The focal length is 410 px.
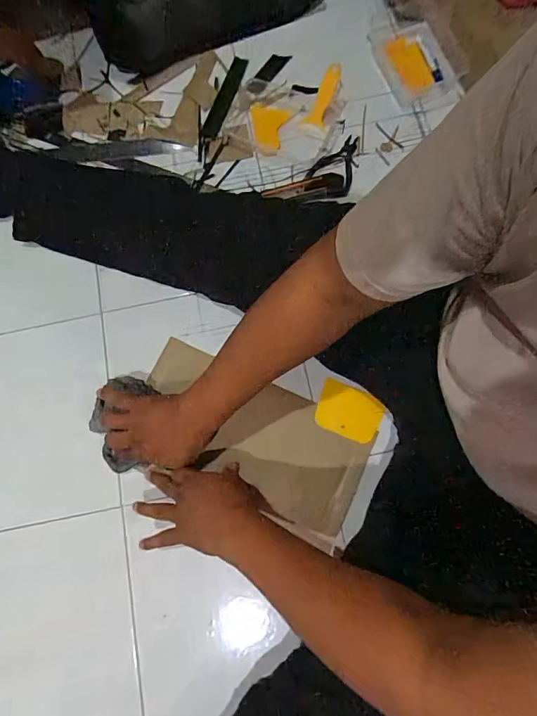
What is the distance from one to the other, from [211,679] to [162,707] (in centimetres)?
6.8

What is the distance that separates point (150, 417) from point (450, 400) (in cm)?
35.4

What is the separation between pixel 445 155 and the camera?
28.1 centimetres

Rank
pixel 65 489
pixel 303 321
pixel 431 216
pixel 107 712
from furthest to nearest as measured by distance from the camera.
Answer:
pixel 65 489, pixel 107 712, pixel 303 321, pixel 431 216

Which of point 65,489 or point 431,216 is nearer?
point 431,216

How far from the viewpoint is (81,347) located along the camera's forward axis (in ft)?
2.188

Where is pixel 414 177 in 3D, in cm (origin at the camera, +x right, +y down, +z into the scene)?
(10.8, -13.3, 30.3)

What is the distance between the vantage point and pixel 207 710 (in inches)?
20.13

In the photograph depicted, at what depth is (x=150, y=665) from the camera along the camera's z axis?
1.721 feet

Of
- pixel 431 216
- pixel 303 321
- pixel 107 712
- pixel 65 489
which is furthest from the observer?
pixel 65 489

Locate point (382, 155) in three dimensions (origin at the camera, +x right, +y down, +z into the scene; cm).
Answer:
(19.0, -33.7, 68.1)

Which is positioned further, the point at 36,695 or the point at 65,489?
the point at 65,489

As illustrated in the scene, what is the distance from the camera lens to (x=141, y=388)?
0.589m

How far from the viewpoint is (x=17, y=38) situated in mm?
697

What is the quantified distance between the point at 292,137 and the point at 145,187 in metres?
0.266

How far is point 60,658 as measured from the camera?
1.843 feet

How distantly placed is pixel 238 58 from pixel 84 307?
0.523 metres

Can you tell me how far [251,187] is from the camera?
2.262ft

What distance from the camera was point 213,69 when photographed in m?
0.734

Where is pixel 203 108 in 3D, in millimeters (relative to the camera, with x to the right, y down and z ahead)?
(-115, -439, 722)

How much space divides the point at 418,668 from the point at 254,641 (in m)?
0.305

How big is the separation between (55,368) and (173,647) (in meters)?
0.447

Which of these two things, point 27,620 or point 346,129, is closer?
point 27,620
